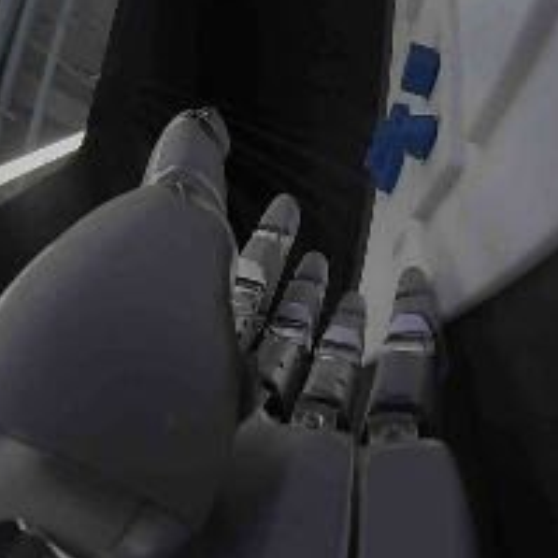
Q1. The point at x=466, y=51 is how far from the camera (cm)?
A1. 13.2 cm

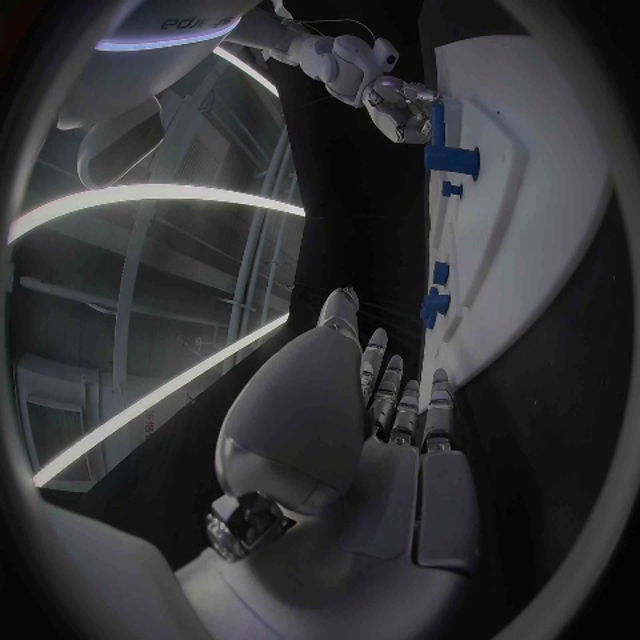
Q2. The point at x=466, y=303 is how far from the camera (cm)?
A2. 11.0 cm

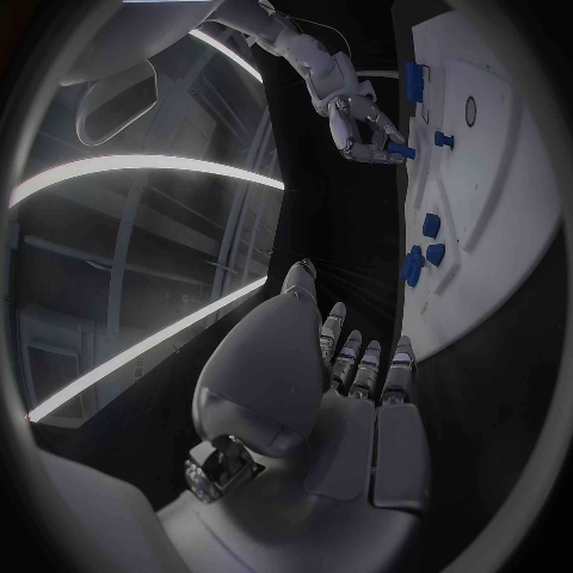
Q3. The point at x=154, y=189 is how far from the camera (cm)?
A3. 148.3 cm

